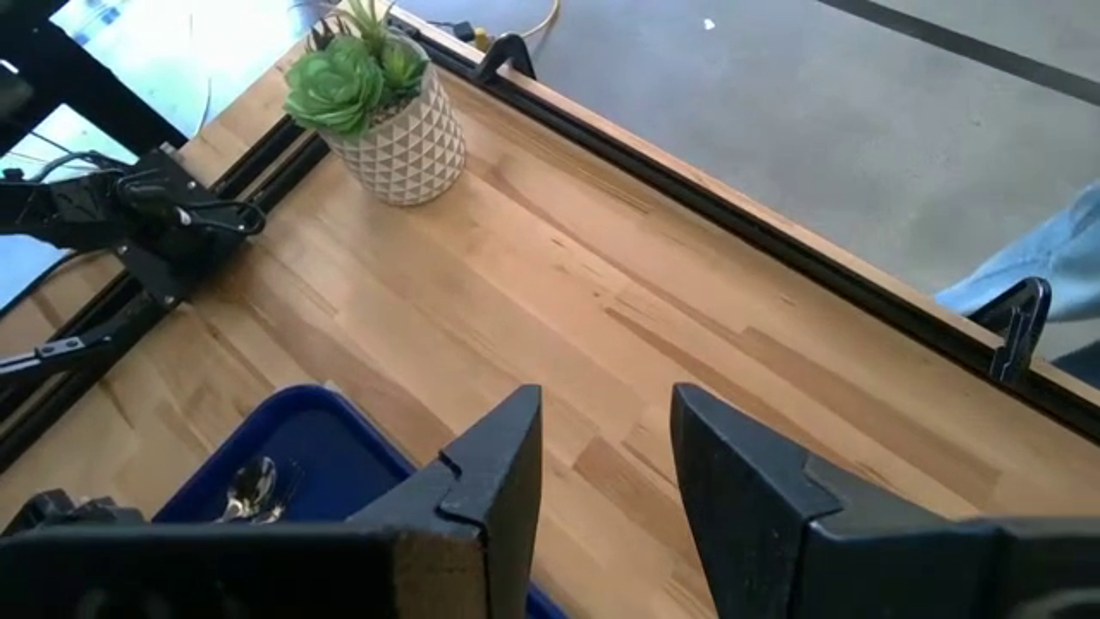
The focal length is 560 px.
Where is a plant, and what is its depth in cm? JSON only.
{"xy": [356, 74], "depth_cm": 50.3}
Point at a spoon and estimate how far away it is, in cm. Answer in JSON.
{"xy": [253, 478], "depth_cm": 53.7}
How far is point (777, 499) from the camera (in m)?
0.065
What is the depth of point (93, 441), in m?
0.590
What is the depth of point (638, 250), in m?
0.567
